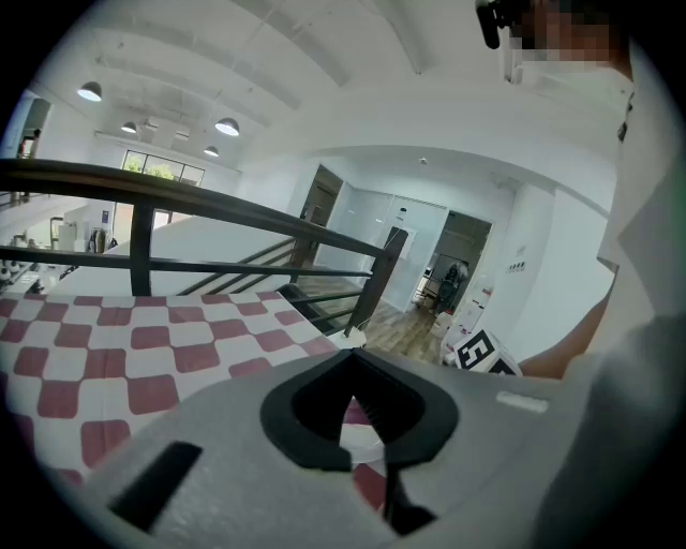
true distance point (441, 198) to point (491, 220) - 1.08 m.
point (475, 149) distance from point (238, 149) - 6.73 m.
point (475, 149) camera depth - 1.03 m.
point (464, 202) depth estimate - 2.65 m.
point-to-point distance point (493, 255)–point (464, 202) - 1.18 m.
